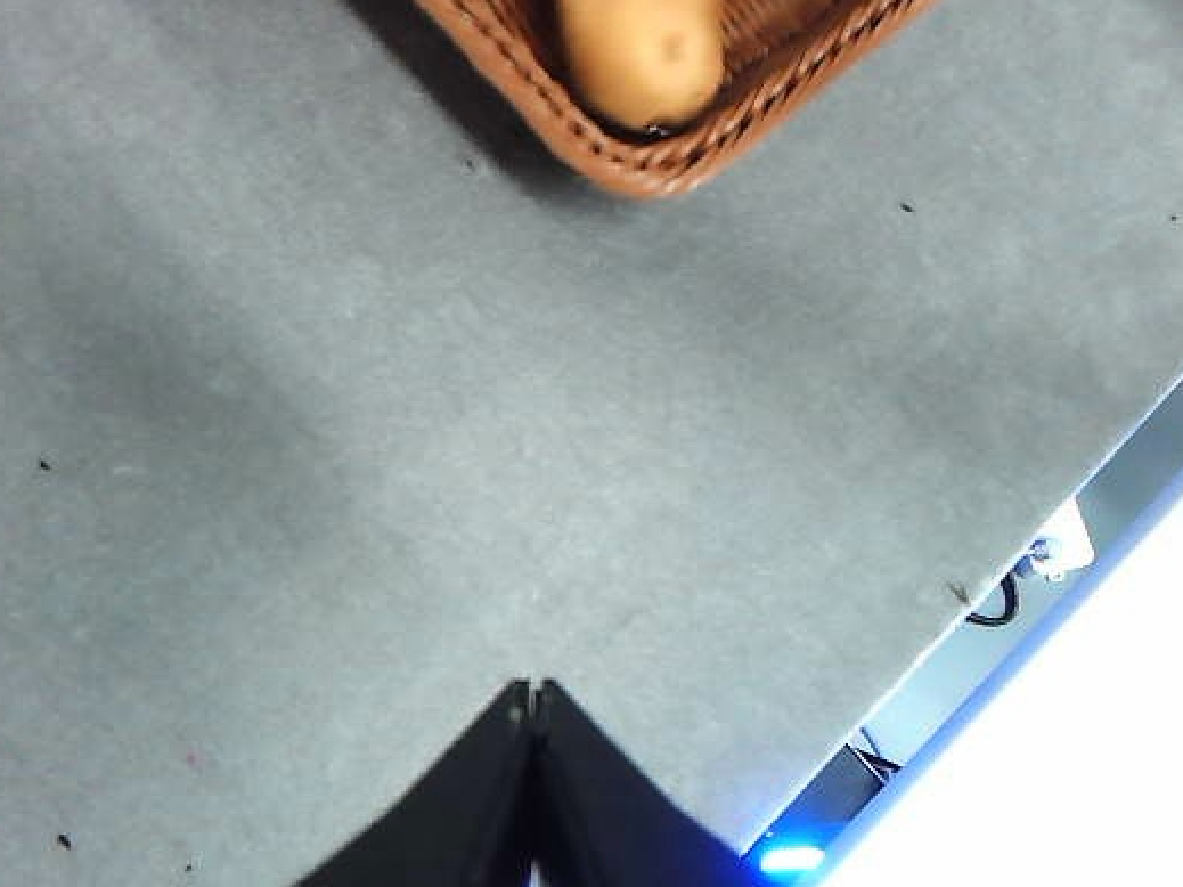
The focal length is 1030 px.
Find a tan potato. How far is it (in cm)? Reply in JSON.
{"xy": [641, 35], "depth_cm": 36.8}
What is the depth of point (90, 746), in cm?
32.9
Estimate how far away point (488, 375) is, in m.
0.383
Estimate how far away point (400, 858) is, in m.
0.086
